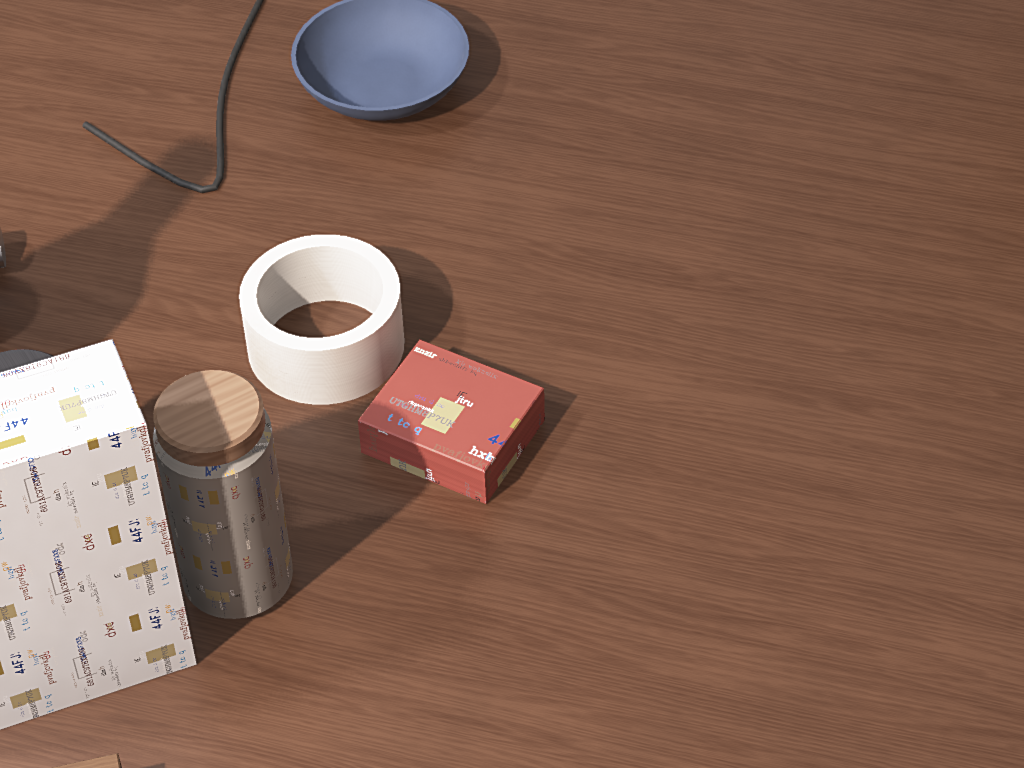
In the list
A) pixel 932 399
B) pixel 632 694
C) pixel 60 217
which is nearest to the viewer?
pixel 632 694

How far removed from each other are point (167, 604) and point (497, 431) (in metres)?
0.23

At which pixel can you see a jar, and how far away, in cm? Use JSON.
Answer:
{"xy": [222, 493], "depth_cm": 129.1}

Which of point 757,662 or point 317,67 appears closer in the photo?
point 757,662

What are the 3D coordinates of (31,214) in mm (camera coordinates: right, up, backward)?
(-310, 109, -1598)

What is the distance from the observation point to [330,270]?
59.83 inches

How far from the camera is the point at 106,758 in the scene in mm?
1277

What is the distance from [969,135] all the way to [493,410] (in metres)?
0.40

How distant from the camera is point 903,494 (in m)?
1.43

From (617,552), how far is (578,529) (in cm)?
2.8

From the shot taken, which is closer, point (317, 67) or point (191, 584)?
point (191, 584)

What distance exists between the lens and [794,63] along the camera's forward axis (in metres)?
1.68

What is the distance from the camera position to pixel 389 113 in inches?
63.49

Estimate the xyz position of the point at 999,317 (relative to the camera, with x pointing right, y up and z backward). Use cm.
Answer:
(29.8, 4.1, -151.6)

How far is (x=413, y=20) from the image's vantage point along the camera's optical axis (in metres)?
1.69

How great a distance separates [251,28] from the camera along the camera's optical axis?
1714mm

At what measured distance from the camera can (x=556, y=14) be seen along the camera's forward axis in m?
1.72

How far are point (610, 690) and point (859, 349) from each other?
0.958ft
